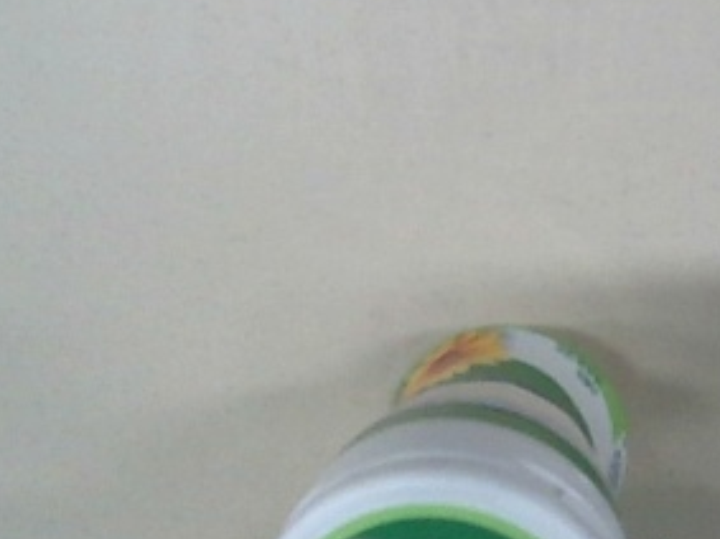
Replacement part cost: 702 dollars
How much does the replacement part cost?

702 dollars

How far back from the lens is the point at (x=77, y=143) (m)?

0.240 meters

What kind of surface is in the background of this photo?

It is a plain, pale beige or greyish surface with some soft shadows on it.

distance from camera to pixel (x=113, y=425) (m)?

0.247 meters

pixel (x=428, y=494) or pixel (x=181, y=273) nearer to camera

pixel (x=428, y=494)

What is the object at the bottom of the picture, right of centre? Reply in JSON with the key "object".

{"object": "white and green container"}

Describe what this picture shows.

A slightly blurry view from above of a white and green container with an orange-yellow design on it, against a plain pale surface.

